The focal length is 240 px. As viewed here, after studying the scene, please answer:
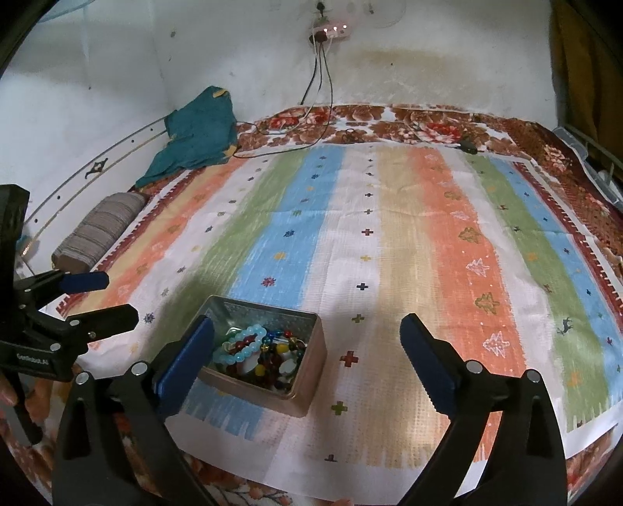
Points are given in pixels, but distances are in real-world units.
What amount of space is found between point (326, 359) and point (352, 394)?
0.166 ft

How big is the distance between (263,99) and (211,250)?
0.935 meters

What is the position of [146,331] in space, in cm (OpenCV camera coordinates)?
(-26.8, 12.6, 30.8)

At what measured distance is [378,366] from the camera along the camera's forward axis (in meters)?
0.235

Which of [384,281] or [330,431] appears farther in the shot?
[384,281]

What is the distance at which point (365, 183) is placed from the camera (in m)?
0.535

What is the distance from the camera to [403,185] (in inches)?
20.08

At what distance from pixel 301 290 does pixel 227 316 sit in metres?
0.112

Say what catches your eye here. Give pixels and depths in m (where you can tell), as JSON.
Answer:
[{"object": "striped roll", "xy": [101, 225]}, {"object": "striped cloth", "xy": [389, 233], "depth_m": 0.397}, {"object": "teal garment", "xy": [198, 132], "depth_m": 0.883}, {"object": "metal tin", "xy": [307, 383], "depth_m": 0.195}, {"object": "wall socket", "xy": [331, 28]}]

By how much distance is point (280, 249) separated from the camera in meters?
0.416

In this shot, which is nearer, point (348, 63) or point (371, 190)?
point (371, 190)

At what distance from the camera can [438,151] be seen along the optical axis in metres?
0.641

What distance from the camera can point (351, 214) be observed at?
1.490ft

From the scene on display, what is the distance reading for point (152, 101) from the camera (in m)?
0.920

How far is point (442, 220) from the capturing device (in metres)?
0.400

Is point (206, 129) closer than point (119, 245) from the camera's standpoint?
No

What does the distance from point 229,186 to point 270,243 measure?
1.053 ft

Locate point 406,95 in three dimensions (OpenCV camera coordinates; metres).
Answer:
(0.420, -0.699, 0.823)
